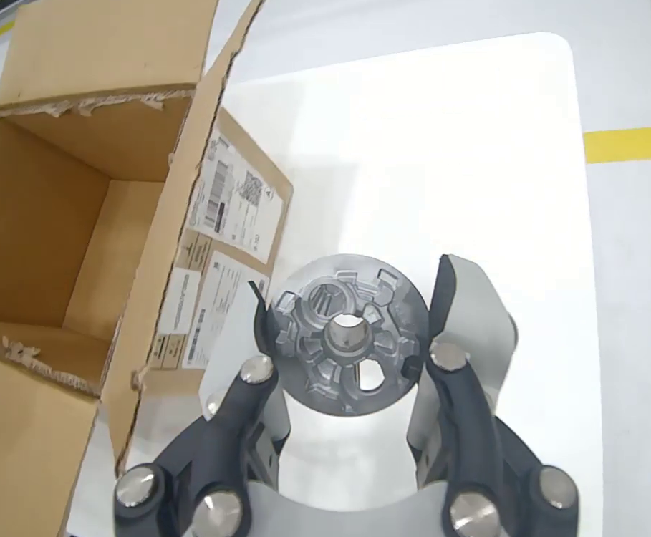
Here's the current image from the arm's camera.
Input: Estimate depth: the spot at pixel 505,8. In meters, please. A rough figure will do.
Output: Approximately 1.11 m.
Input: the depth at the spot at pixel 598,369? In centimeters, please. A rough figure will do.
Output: It's 26 cm away.
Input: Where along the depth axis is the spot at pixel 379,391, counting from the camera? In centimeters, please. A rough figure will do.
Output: It's 11 cm away.
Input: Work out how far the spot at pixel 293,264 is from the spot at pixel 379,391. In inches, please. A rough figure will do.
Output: Best guess: 11 in.
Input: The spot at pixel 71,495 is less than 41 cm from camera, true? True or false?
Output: true
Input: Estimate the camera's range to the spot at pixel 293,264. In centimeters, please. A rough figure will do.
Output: Approximately 38 cm.
